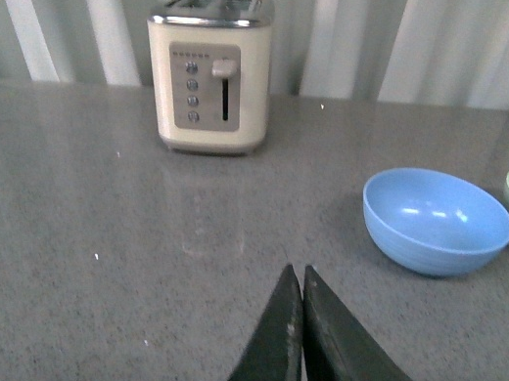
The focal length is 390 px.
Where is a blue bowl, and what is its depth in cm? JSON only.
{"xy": [439, 226], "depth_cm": 40.6}
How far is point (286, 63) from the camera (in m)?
0.74
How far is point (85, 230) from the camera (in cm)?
39.8
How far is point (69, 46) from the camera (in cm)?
74.9
